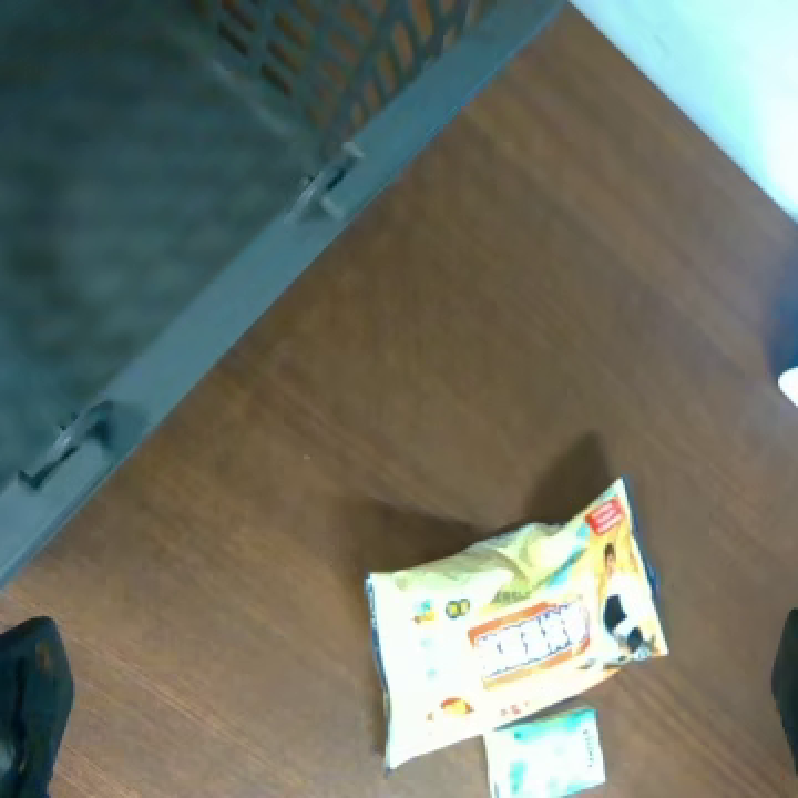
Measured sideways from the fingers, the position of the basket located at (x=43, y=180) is 23 cm to the left.
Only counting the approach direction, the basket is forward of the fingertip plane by 37 cm.
